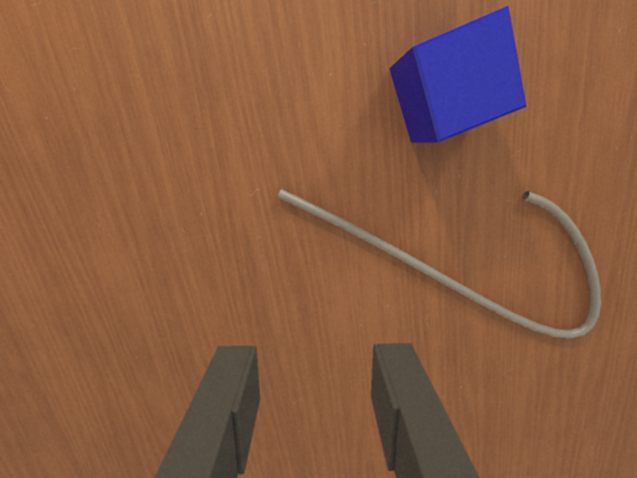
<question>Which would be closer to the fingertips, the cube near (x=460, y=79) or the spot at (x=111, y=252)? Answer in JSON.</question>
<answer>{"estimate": "cube near (x=460, y=79)"}</answer>
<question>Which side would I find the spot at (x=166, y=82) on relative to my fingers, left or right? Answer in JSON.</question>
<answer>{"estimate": "left"}</answer>
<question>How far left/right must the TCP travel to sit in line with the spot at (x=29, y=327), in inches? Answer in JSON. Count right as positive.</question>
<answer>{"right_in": -7.4}</answer>
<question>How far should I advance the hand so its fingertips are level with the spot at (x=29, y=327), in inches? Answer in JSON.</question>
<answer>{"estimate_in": 3.7}</answer>
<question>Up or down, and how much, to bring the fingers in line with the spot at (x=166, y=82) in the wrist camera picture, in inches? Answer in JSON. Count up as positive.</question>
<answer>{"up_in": 4.3}</answer>
